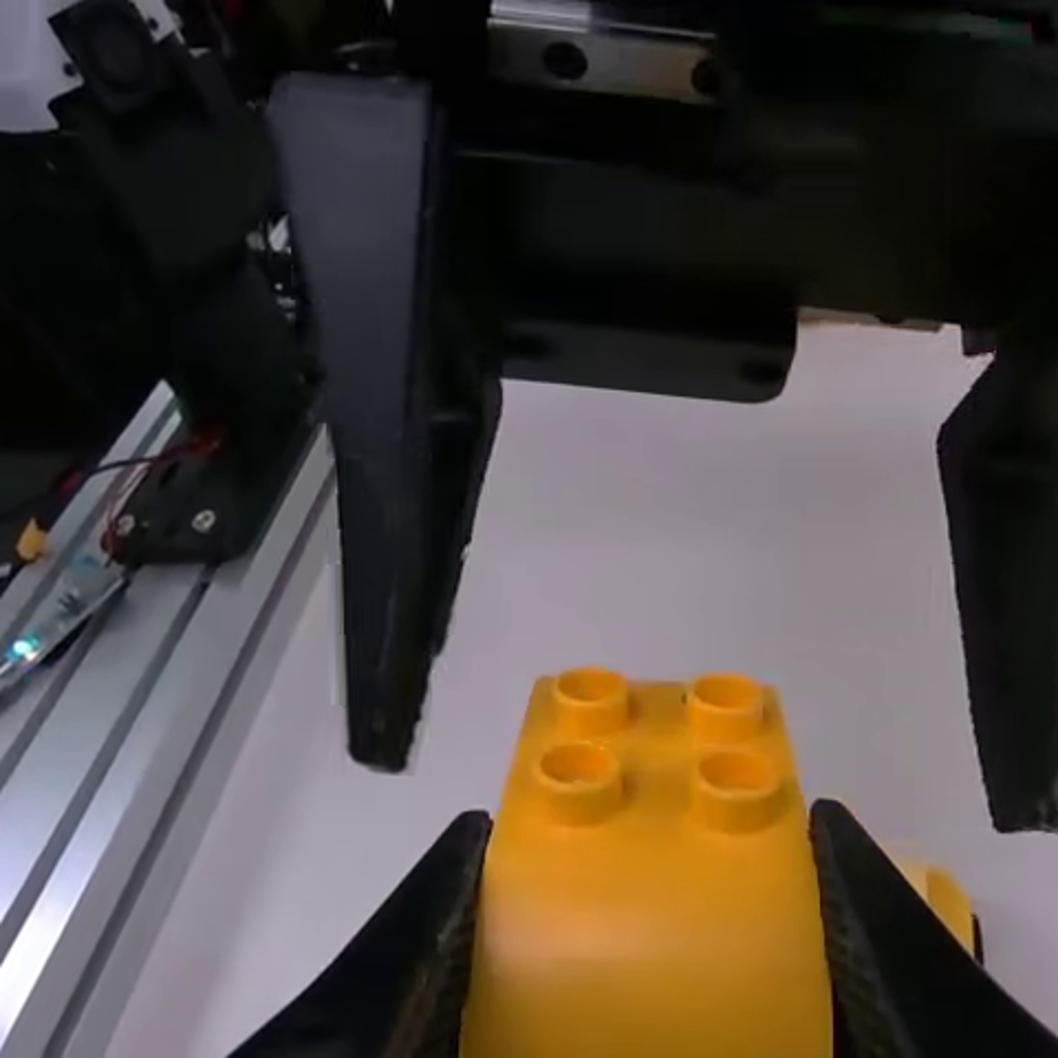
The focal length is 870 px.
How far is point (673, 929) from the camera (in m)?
0.074
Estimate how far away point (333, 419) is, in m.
0.095
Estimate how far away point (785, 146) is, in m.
0.104
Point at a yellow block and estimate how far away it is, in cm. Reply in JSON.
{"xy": [651, 926], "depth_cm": 7.4}
